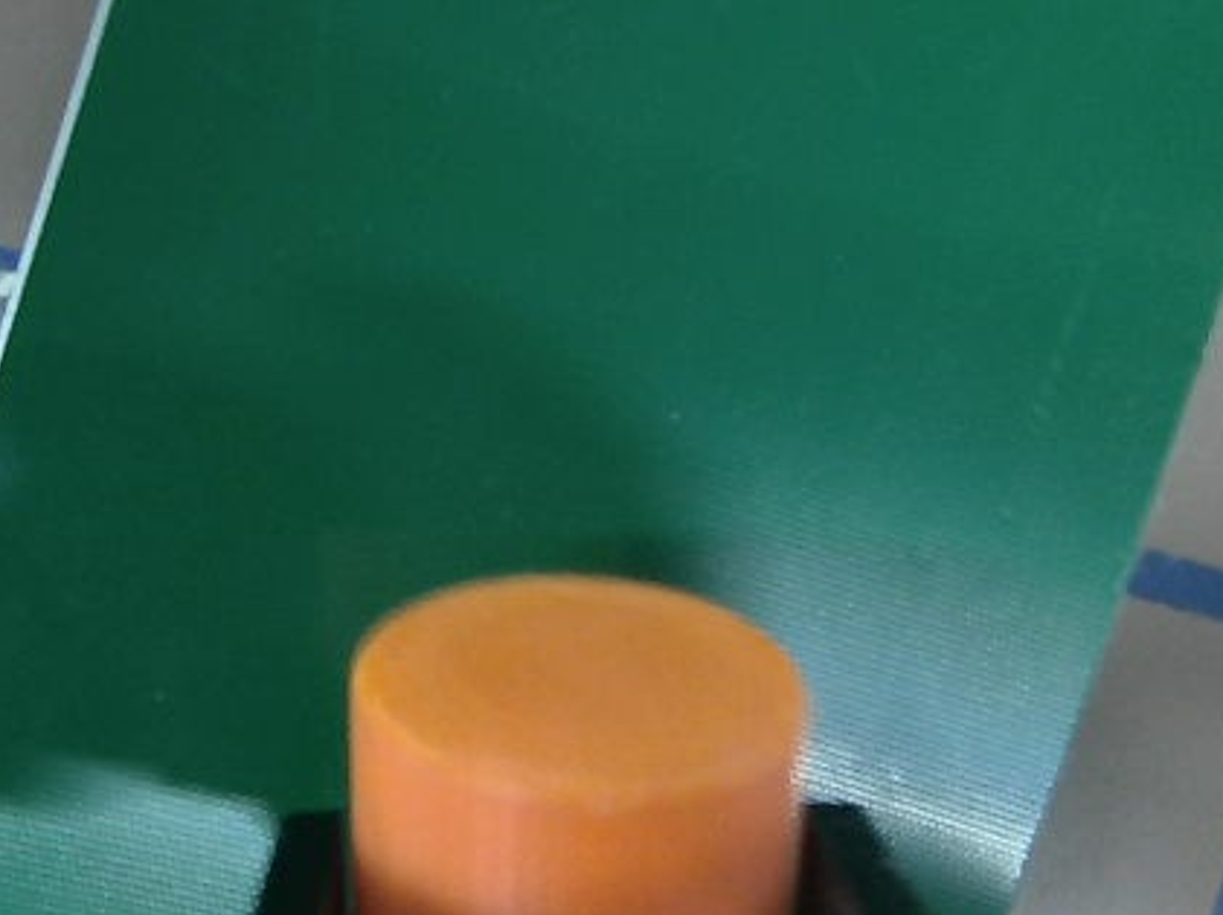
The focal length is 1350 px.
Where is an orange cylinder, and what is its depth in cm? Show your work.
Position in the image: (579, 823)
Opposite edges: (352, 833), (797, 833)
Span in the image = 797 - 352 = 445 px
Actual span ≈ 4.6 cm
Depth = focal length * actual span / span in the image = 1350 * 4.6 / 445 = 14.0 cm
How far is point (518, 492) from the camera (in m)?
0.170
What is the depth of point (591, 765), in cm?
13.1
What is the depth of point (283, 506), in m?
0.167
